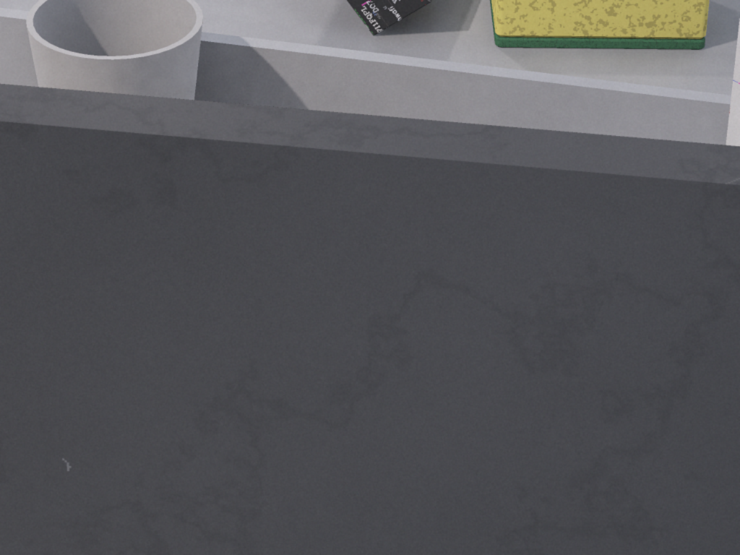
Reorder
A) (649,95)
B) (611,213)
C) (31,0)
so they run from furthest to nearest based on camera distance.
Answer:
(31,0) → (649,95) → (611,213)

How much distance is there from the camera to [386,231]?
2.108 feet

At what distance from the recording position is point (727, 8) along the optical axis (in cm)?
137.1

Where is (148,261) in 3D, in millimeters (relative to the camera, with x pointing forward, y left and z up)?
(658, 59, 4)

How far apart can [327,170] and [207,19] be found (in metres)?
0.727

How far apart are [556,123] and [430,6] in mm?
235

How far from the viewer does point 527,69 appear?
1.306 m

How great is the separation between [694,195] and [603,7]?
0.702 metres

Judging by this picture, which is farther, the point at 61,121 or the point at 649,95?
the point at 649,95

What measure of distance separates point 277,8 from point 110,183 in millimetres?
726

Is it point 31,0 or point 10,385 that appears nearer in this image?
point 10,385

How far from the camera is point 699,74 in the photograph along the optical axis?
1305 millimetres

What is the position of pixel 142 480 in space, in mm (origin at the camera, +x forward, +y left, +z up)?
(698, 64, -57)

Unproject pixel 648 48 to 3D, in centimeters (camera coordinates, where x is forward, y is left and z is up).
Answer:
(132.7, -15.0, 12.4)

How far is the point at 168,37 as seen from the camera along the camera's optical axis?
1161 millimetres

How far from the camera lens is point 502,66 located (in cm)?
130.9

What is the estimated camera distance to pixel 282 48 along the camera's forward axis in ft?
3.822

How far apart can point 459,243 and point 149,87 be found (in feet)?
1.600

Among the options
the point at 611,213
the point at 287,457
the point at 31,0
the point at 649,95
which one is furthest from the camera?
the point at 31,0

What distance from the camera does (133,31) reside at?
1.168m

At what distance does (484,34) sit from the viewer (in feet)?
4.394

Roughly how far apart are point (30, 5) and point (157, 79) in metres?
0.275
